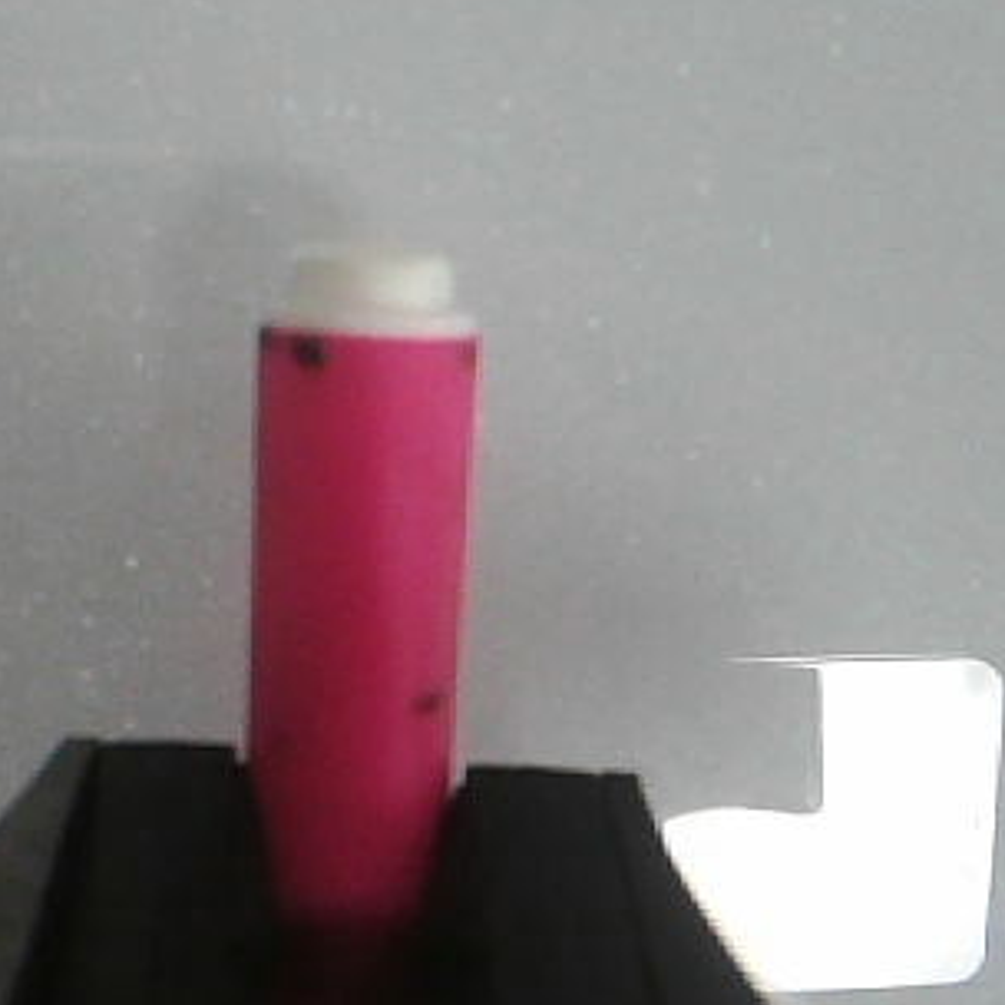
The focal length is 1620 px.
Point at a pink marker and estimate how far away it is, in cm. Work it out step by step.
Position in the image: (358, 596)
Edges: (261, 818), (436, 823)
Span in pixels = √((436 − 261)² + (823 − 818)²) = 175 px
Physical span ≈ 1.1 cm
Depth = focal length × physical span / span in pixels = 1620 × 1.1 / 175 = 10.2 cm
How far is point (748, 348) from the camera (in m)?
0.125
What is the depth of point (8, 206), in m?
0.118
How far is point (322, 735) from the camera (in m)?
0.101
